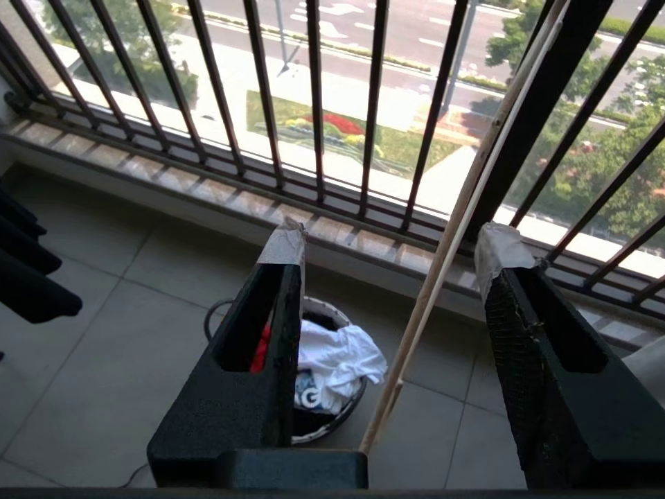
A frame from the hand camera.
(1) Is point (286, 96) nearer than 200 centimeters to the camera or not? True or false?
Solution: true
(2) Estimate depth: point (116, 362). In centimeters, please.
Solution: 143.8
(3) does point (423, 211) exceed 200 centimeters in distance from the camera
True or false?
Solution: false
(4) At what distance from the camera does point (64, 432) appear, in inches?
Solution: 53.3
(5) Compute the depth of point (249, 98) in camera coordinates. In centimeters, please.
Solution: 109.6
